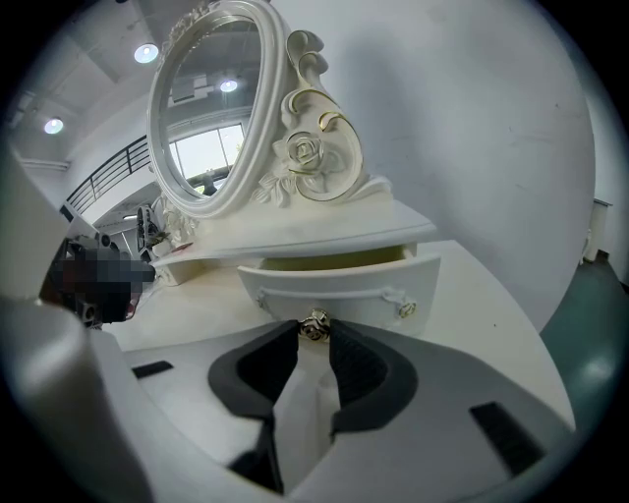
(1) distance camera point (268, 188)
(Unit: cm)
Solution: roughly 25.4 cm
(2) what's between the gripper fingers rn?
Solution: a gold drawer knob
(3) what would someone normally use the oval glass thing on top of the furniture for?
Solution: It's a mirror, used for looking at your reflection.
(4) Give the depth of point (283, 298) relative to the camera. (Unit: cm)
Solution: roughly 12.3 cm
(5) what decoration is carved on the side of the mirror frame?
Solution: It has a carved rose with leaves and scrolls, with some gold trim.
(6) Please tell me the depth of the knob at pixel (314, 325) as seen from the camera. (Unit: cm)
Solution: roughly 10.2 cm
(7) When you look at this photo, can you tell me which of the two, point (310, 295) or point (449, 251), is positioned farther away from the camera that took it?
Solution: point (449, 251)
